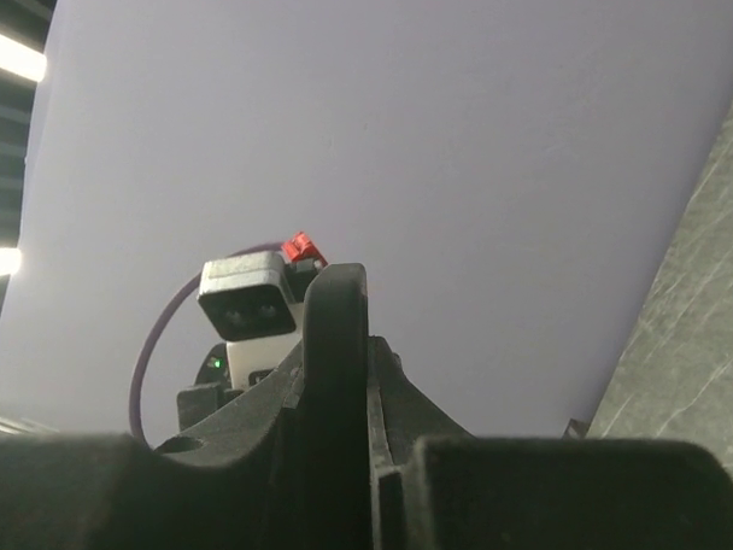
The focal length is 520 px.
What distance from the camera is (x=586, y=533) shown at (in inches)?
1.19

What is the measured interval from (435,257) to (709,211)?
0.33m

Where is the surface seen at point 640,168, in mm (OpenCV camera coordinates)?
(357, -139, 678)

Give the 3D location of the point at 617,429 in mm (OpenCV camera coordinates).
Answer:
(303, 187, 626)

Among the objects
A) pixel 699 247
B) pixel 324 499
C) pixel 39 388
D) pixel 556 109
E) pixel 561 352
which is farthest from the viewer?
pixel 39 388

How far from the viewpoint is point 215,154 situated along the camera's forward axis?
724mm

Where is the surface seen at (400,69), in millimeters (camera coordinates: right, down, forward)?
(45, -269, 685)

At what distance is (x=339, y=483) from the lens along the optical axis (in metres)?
0.09

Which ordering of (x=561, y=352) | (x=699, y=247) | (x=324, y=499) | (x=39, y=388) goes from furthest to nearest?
1. (x=39, y=388)
2. (x=561, y=352)
3. (x=699, y=247)
4. (x=324, y=499)

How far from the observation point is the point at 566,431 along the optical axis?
74.6cm

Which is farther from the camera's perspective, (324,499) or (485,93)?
(485,93)

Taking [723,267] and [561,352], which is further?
[561,352]

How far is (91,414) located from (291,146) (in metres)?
0.52

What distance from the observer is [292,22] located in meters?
0.69

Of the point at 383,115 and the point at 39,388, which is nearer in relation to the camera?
the point at 383,115

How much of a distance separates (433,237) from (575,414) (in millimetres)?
324

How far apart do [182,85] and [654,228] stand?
66.1 cm

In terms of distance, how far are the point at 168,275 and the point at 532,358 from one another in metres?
0.53

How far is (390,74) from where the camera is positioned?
2.254ft

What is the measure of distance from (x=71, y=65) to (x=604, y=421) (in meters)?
0.86

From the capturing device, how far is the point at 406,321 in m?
0.74

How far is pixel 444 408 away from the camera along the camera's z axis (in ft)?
2.48

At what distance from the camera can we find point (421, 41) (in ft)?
2.22
